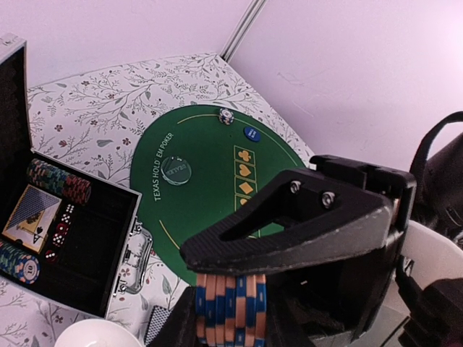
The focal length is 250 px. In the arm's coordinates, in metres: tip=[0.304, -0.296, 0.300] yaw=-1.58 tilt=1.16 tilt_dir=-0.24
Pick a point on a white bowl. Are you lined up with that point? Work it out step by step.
White bowl: pixel (89, 332)
Where the gripper would land if lowered vertically: (230, 295)
Offset right in the picture ≈ -0.062 m
Offset up in the picture ≈ -0.038 m
Picture right, in the arm's axes = (cos(yaw), sin(yaw)) = (cos(-1.58), sin(-1.58)) = (-0.009, -1.000)
Picture up, in the arm's axes = (-sin(yaw), cos(yaw)) = (1.000, -0.009)
Move = offset right · picture right + offset up · picture up = -0.062 · (-0.009, -1.000) + (-0.038) · (1.000, -0.009) = (-0.037, 0.062) m
Goal = tip + move = (0.304, -0.296) + (-0.037, 0.062) = (0.267, -0.234) m
Length of the move = √((-0.037)² + 0.062²) = 0.072 m
Lined up (within 0.02 m)? 0.072 ≥ 0.02, so no
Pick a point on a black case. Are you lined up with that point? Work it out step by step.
Black case: pixel (82, 281)
Where the gripper would land if lowered vertically: (230, 295)
Offset right in the picture ≈ -0.082 m
Offset up in the picture ≈ 0.031 m
Picture right, in the arm's axes = (cos(yaw), sin(yaw)) = (cos(-1.58), sin(-1.58)) = (-0.009, -1.000)
Picture up, in the arm's axes = (-sin(yaw), cos(yaw)) = (1.000, -0.009)
Move = offset right · picture right + offset up · picture up = -0.082 · (-0.009, -1.000) + 0.031 · (1.000, -0.009) = (0.032, 0.082) m
Goal = tip + move = (0.304, -0.296) + (0.032, 0.082) = (0.336, -0.214) m
Length of the move = √(0.032² + 0.082²) = 0.088 m
Lined up (within 0.02 m)? 0.088 ≥ 0.02, so no
